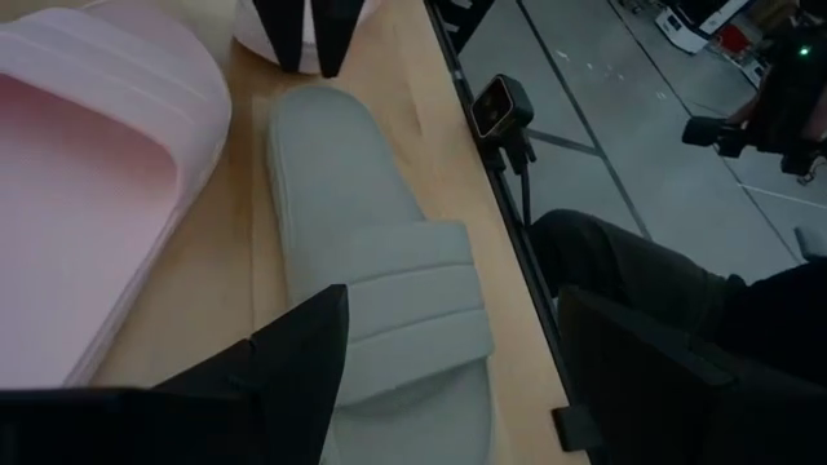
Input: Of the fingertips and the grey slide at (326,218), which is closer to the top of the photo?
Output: The grey slide at (326,218)
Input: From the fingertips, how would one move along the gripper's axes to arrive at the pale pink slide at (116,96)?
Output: 147mm to the left, 51mm up and 102mm forward
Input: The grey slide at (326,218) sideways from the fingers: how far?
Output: 60mm to the left
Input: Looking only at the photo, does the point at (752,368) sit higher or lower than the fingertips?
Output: Lower
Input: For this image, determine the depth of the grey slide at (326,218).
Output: Approx. 229mm
